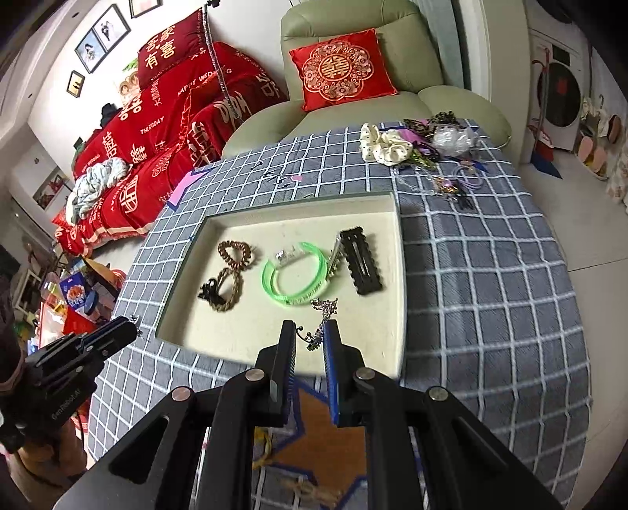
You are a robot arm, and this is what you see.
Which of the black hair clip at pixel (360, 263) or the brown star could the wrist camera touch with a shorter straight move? The brown star.
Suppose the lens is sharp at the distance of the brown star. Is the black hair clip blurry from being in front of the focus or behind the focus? Behind the focus.
